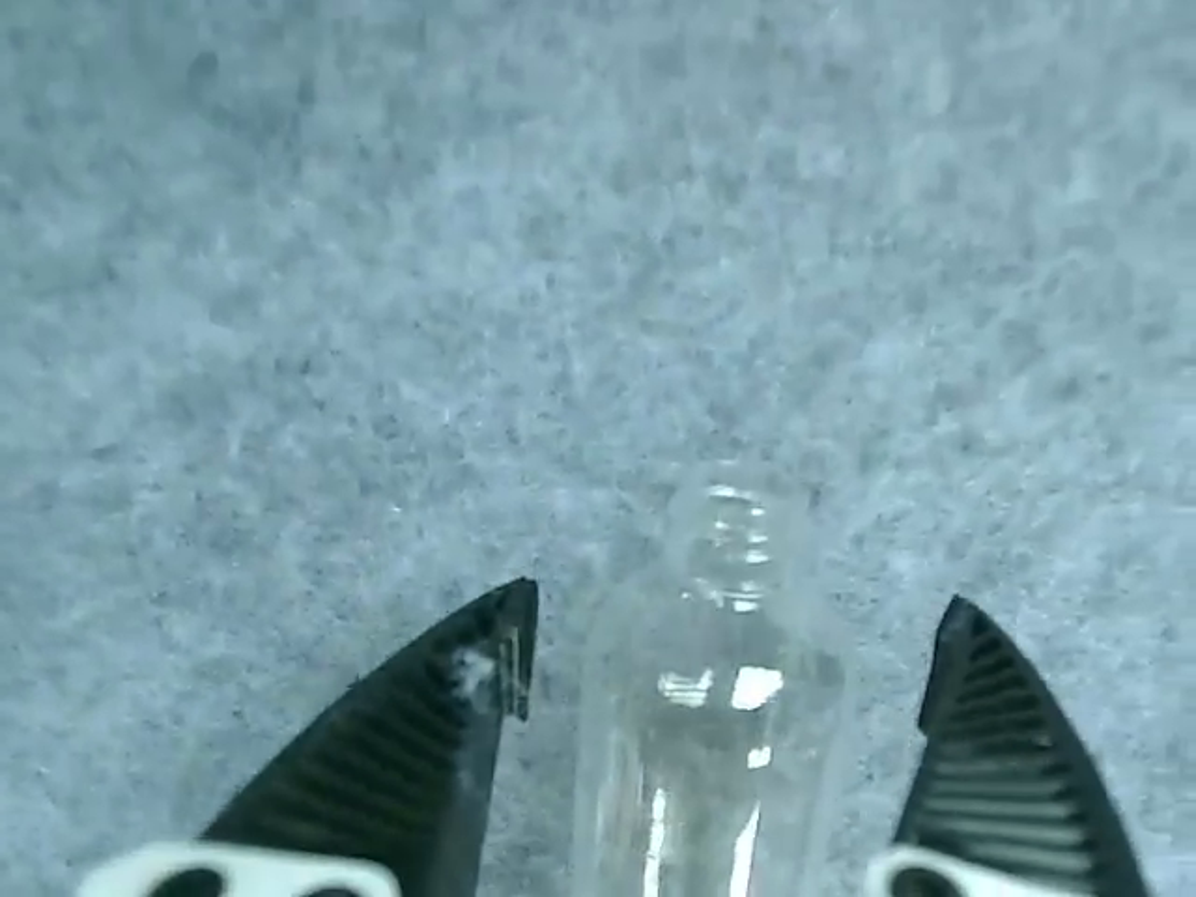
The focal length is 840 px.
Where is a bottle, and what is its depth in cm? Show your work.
Location: (716, 686)
Edges: (585, 674), (849, 693)
Size in pixels = sqrt((849 - 585)^2 + (693 - 674)^2) = 265 px
Actual size: about 4.8 cm
Distance from the camera = focal length * actual size / size in pixels = 840 * 4.8 / 265 = 15.2 cm
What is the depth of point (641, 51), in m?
0.114
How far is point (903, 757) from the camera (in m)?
0.157
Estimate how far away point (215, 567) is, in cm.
14.5
